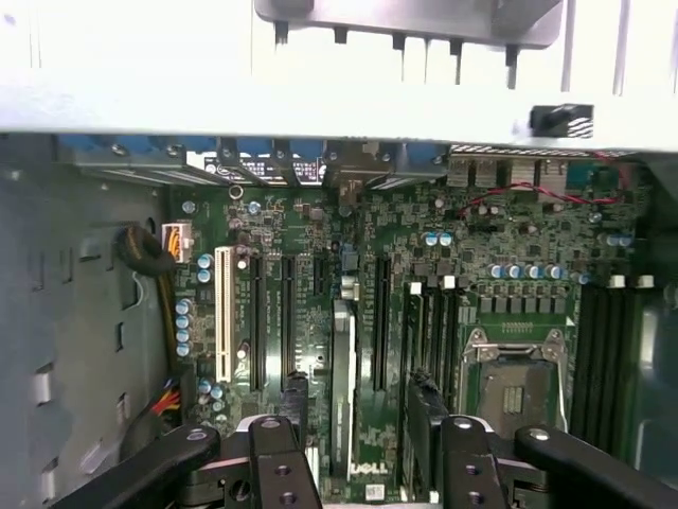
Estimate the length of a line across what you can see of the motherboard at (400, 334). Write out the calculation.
True size ~ 27.3 cm
Endpoints: (178, 356), (580, 318)
Size in the image = sqrt((580 - 178)**2 + (356 - 318)**2) = 404 px
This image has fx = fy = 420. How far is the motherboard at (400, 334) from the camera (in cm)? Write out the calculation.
Distance from the camera = focal length * true size / size in the image = 420 * 27.3 / 404 = 28.4 cm
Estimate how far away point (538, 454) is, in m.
0.09
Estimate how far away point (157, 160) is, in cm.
15.8
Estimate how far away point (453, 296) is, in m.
0.27
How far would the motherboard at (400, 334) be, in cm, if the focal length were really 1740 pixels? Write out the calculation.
Distance from the camera = focal length * true size / size in the image = 1740 * 27.3 / 404 = 117.6 cm
